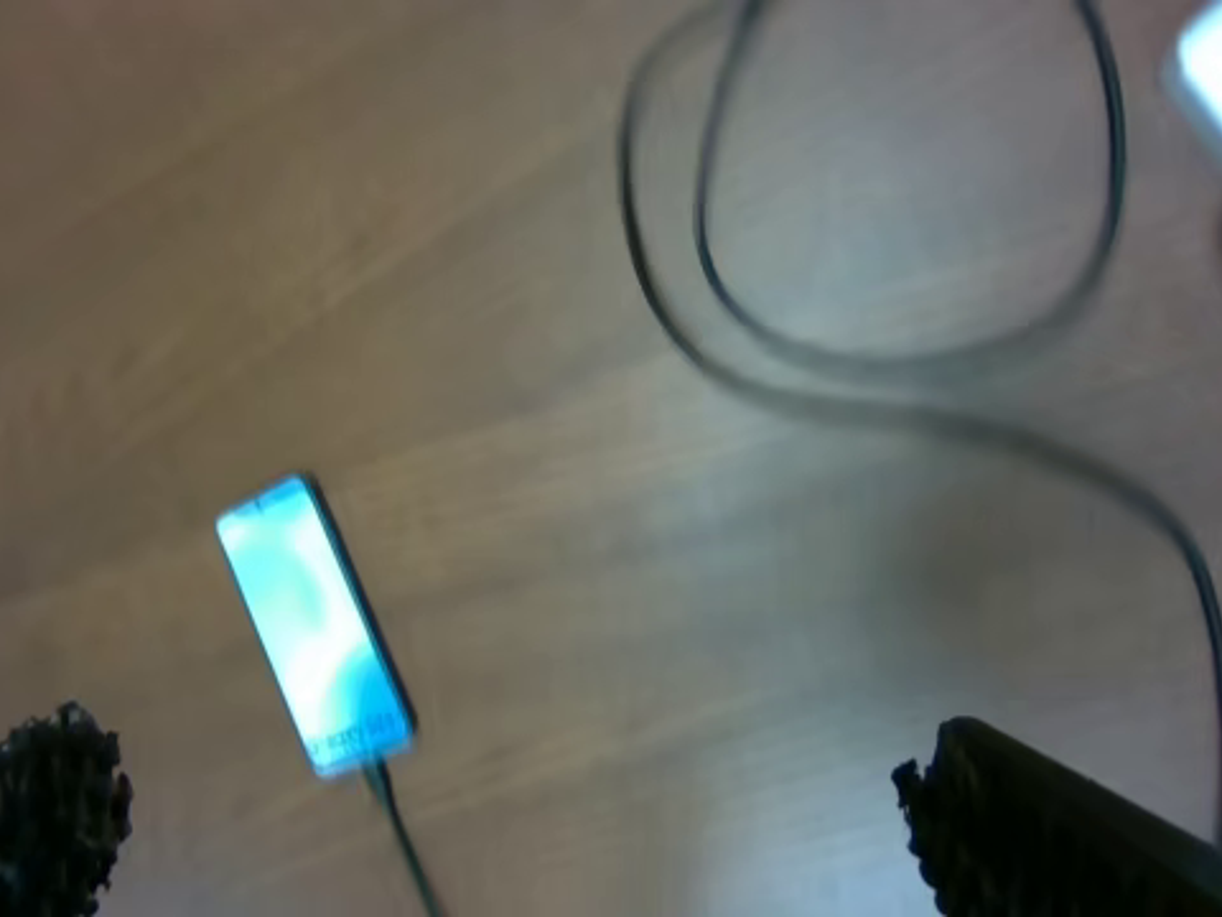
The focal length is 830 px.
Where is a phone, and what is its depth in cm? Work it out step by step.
Location: (276, 531)
Endpoints: (260, 494), (371, 760)
Size in the image = √((371 - 260)² + (760 - 494)²) = 288 px
True size ≈ 16.4 cm
Distance = focal length · true size / size in the image = 830 · 16.4 / 288 = 47.3 cm
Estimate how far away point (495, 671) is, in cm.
43.6
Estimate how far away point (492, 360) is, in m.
0.42
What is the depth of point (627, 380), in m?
0.40
